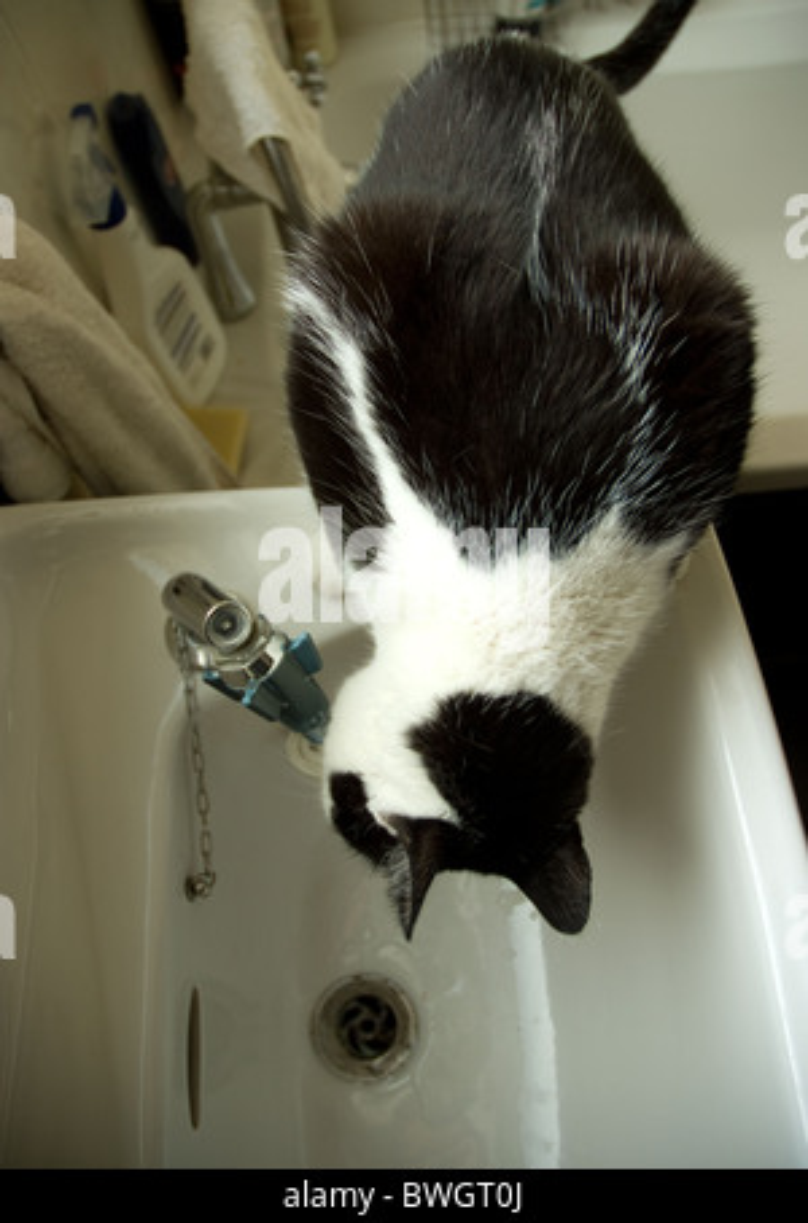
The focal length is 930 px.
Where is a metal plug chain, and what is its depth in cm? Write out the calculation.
Position in the image: (197, 766)
Opposite edges: (176, 623), (206, 898)
Size in pixels = √((206 − 176)² + (898 − 623)²) = 277 px
Actual size ≈ 12.8 cm
Depth = focal length × actual size / size in pixels = 930 × 12.8 / 277 = 43.0 cm
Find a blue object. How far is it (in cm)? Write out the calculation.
Position in the image: (286, 690)
Opposite edges: (206, 674), (327, 699)
Size in pixels = √((327 − 206)² + (699 − 674)²) = 124 px
Actual size ≈ 5.6 cm
Depth = focal length × actual size / size in pixels = 930 × 5.6 / 124 = 42.0 cm
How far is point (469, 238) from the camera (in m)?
0.450
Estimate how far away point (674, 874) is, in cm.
40.9
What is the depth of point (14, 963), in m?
0.355
